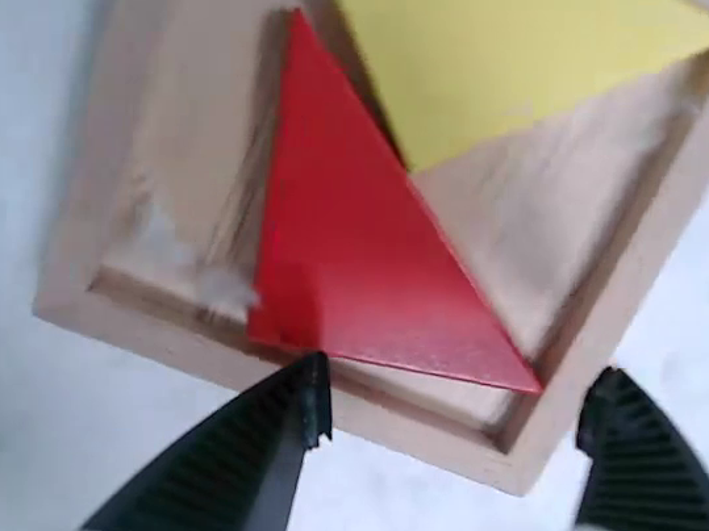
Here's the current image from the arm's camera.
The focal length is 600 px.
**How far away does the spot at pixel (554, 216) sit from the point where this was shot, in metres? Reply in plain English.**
Measured from the camera, the spot at pixel (554, 216) is 0.144 metres away.

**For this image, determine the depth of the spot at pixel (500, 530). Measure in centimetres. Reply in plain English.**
From where the picture was taken, the spot at pixel (500, 530) is about 17.4 centimetres away.

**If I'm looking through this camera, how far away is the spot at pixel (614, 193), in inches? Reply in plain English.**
Measured from the camera, the spot at pixel (614, 193) is 5.6 inches away.

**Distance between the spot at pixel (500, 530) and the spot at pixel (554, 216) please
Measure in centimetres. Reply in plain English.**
The spot at pixel (500, 530) and the spot at pixel (554, 216) sit about 9.4 centimetres from each other.

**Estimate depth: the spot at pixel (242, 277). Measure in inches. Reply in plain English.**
The camera sees the spot at pixel (242, 277) at a depth of 5.6 inches.

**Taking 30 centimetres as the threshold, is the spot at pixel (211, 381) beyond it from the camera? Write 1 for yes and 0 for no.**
0

